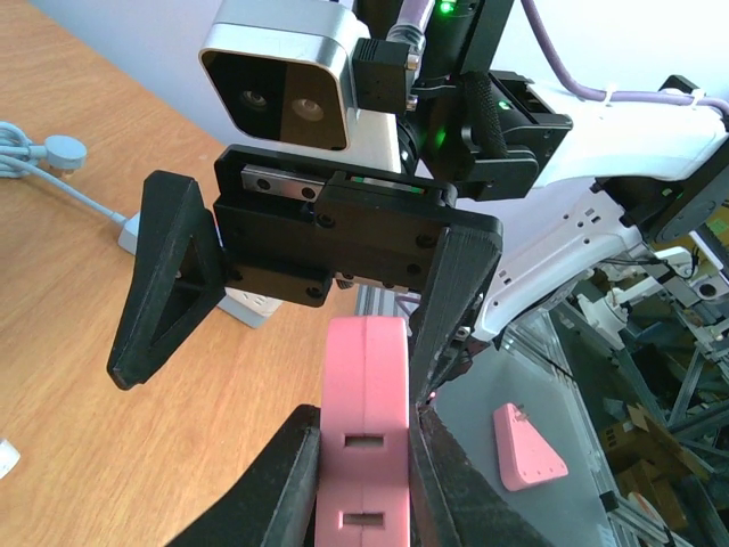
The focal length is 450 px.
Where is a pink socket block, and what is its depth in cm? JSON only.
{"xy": [530, 462], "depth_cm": 64.2}
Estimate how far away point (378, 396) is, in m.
0.084
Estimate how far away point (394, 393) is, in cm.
8.4
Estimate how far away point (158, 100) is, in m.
0.669
